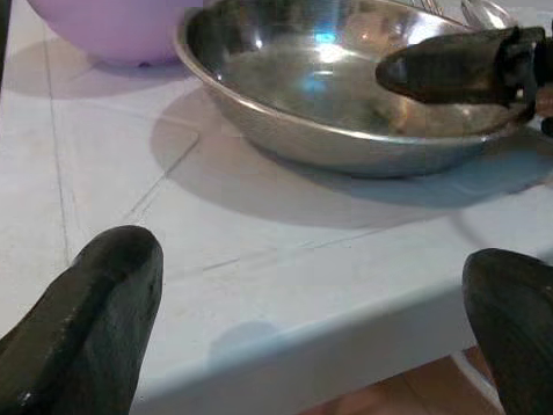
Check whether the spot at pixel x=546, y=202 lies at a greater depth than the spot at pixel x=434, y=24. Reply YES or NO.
NO.
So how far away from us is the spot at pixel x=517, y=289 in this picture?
3.0 in.
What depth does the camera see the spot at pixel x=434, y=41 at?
8.6 in.
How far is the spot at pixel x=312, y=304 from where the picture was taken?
5.5 in.
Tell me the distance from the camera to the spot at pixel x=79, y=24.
10.4 in.
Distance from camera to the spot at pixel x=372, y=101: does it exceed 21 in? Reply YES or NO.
NO.
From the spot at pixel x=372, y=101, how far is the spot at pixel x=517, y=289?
7.3 in.
